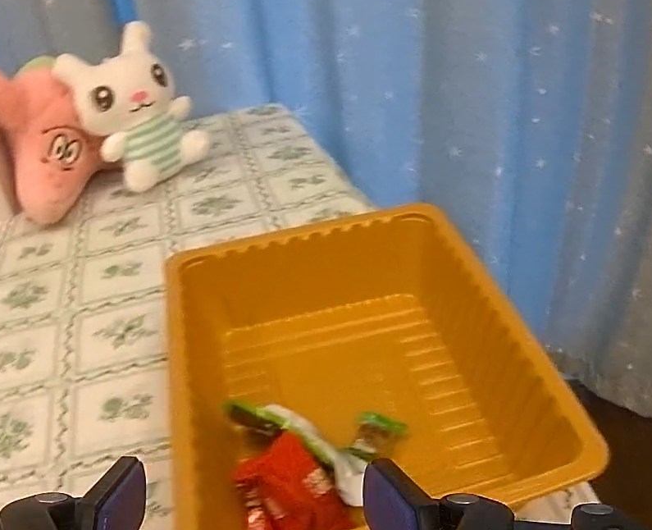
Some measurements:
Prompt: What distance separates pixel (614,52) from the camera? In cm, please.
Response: 90.4 cm

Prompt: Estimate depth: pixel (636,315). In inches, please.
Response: 45.8 in

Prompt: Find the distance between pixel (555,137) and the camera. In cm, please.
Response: 99.6 cm

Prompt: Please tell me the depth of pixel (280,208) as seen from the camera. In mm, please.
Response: 621 mm

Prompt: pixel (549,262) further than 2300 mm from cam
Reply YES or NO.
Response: NO

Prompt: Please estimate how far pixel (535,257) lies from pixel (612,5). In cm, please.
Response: 49.9 cm

